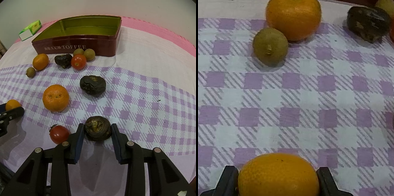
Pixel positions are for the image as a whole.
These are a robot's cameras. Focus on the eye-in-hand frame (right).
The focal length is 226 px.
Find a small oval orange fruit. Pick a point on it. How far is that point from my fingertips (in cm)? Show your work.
Where the fingertips would meet: at (275, 172), depth ≈ 13.1 cm
Small oval orange fruit: at (278, 186), depth ≈ 9.7 cm
Ahead = object depth − fingertip depth = 9.7 − 13.1 = -3.4 cm
Right of the fingertips ≈ 0.2 cm
Down from the fingertips ≈ -0.2 cm
Straight-line distance = √(ahead² + right² + down²) = √((-3.4)² + 0.2² + (-0.2)²) = 3.4 cm
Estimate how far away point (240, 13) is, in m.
0.173
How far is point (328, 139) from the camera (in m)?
0.138
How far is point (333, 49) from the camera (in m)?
0.166
